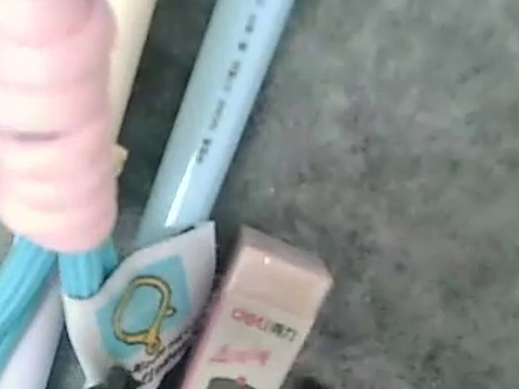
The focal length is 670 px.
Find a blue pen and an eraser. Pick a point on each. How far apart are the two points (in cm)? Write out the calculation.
Blue pen: at (226, 86), depth ≈ 10.8 cm
Eraser: at (226, 385), depth ≈ 12.6 cm
Offset across the image ≈ 5.1 cm
Depth offset = 12.6 − 10.8 = 1.8 cm
Total distance = √(offset across the image² + depth offset²) = √(5.1² + 1.8²) = 5.4 cm
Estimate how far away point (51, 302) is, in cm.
12.6
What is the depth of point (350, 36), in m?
0.11
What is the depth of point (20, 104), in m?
0.09
